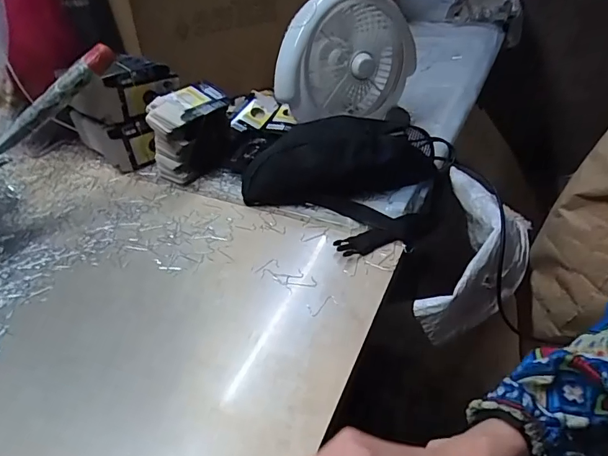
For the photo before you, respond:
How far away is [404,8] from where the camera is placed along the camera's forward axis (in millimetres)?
1471

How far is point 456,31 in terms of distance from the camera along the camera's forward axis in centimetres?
123.4

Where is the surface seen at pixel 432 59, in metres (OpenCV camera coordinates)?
(0.319, -0.420, 1.104)

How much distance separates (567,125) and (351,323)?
161.1 cm

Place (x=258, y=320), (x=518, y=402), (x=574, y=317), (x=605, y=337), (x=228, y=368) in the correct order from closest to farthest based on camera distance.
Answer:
(x=518, y=402) < (x=605, y=337) < (x=228, y=368) < (x=258, y=320) < (x=574, y=317)

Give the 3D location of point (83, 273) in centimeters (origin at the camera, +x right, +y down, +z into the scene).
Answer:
(-26.5, 5.5, 53.7)

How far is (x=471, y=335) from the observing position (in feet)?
1.977

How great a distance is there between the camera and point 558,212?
0.951 meters

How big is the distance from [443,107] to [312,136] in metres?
0.382

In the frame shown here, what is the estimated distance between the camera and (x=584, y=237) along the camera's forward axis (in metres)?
0.894

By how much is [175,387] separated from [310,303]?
16.0 cm

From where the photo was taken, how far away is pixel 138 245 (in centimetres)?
57.4

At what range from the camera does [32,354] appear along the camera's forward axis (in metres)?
0.445

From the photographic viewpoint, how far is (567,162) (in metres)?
1.792

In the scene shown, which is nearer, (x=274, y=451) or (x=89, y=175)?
(x=274, y=451)

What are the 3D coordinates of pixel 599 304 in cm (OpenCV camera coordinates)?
(59.2, 15.4, 89.1)

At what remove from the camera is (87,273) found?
0.537m

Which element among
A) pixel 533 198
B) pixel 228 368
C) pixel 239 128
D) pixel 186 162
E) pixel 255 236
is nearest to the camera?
pixel 228 368

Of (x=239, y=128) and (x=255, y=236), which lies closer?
(x=255, y=236)

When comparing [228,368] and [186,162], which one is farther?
[186,162]

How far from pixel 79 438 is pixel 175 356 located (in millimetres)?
102

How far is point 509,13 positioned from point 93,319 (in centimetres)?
134.5

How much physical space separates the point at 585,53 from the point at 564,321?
95.8cm
